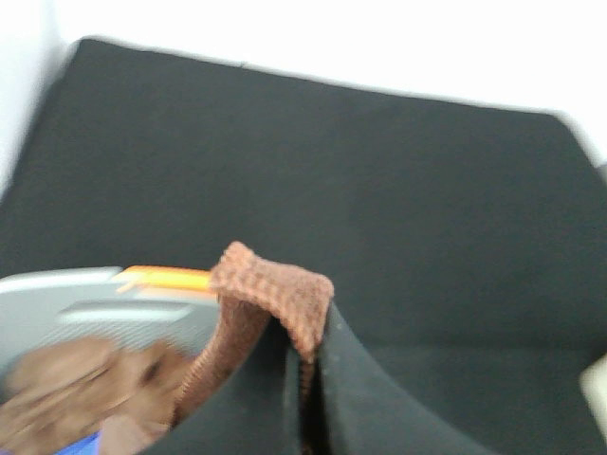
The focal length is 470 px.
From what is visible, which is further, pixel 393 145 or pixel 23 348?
pixel 393 145

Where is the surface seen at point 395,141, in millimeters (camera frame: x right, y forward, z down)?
(191, 958, -133)

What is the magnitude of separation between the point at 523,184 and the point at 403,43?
0.391m

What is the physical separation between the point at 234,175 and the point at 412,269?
33.0cm

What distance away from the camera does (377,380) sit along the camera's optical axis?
7.9 centimetres

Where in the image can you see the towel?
(275, 289)

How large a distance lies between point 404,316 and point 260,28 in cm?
62.7

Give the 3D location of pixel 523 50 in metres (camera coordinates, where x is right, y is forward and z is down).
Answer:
(0.510, 1.088, -0.359)

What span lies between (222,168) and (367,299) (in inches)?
12.55

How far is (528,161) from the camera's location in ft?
3.369

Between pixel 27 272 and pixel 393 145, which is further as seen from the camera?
pixel 393 145

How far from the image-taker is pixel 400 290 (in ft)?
2.380

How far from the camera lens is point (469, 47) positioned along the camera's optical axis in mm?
1056

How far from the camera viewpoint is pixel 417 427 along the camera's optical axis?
0.213 feet

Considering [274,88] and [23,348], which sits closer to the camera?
[23,348]

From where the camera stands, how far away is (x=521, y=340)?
0.722 meters

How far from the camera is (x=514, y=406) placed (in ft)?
2.133

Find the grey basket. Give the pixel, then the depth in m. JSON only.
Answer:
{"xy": [95, 303], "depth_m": 0.462}

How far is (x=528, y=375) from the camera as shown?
686 mm
